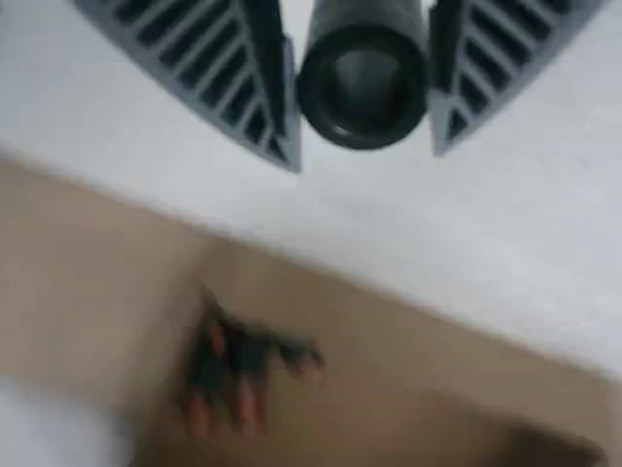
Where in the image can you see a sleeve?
(362, 79)

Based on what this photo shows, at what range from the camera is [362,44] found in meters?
0.081
